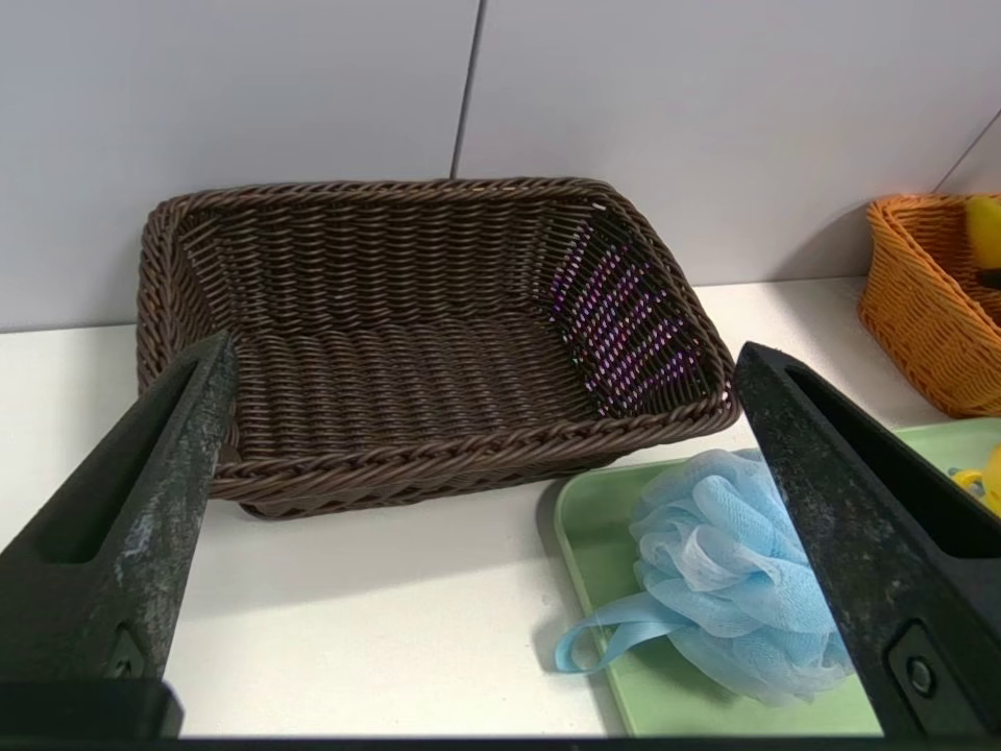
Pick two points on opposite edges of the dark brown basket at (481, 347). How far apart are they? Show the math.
True size ≈ 29.5 cm
Edges: (137, 365), (699, 307)
Size in the image = √((699 - 137)² + (365 - 307)²) = 565 px
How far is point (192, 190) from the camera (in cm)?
38.5
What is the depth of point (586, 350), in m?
0.453
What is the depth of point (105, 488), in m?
0.083
